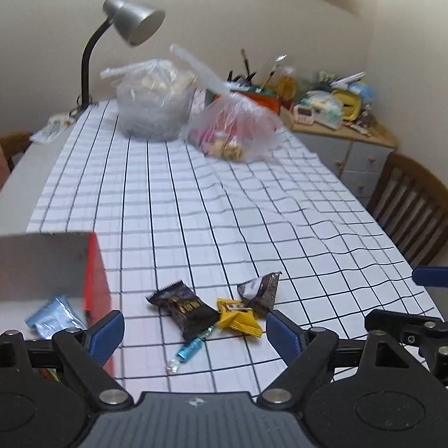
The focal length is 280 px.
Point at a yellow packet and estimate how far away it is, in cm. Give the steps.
Location: (236, 316)
Edge pixels: (236, 330), (243, 304)
Span in the image = √((243 − 236)² + (330 − 304)²) = 27 px
Physical span ≈ 3.1 cm
Distance from the camera = focal length × physical span / span in the image = 280 × 3.1 / 27 = 32.1 cm
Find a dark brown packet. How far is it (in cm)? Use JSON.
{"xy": [189, 311], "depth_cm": 29.2}
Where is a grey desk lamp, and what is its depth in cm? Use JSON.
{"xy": [135, 22], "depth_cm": 51.6}
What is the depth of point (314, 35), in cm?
82.4
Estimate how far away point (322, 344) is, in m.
0.084
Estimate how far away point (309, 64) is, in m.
0.918
